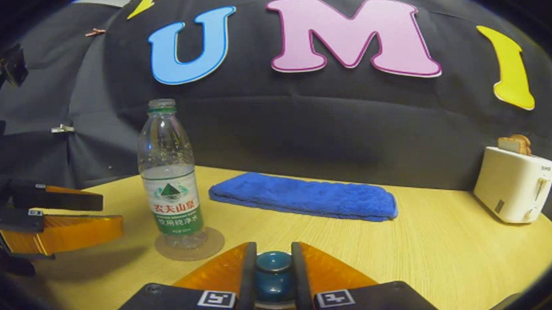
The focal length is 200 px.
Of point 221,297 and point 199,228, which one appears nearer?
point 221,297

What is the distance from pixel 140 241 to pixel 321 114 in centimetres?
43.6

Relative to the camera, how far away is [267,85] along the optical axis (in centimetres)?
44.7

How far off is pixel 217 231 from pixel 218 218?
0.042 m

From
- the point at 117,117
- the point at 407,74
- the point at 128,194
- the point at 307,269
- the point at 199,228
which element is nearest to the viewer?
the point at 307,269

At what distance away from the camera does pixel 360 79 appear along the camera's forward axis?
372mm

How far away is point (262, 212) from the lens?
1.049ft

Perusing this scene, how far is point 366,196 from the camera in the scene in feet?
1.108

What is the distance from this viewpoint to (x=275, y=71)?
42.7 centimetres

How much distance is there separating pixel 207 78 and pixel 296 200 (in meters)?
0.425

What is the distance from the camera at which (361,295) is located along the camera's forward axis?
5.5 centimetres

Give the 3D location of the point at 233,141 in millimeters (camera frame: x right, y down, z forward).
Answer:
(-116, -45, 540)

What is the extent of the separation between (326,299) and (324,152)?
422mm

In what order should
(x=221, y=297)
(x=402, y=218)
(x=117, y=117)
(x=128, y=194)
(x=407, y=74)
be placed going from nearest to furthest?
1. (x=221, y=297)
2. (x=402, y=218)
3. (x=407, y=74)
4. (x=128, y=194)
5. (x=117, y=117)

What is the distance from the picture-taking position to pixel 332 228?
10.29 inches

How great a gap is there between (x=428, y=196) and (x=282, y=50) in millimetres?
506

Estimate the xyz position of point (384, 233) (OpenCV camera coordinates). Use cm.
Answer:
(15.6, 12.2, 23.4)

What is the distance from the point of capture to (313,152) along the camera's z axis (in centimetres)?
47.2

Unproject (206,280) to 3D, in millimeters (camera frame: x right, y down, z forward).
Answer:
(-34, 69, 75)

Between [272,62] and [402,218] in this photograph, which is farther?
[272,62]

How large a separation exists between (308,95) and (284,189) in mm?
238

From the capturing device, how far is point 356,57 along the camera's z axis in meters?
0.352

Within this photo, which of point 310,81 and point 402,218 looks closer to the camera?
point 402,218
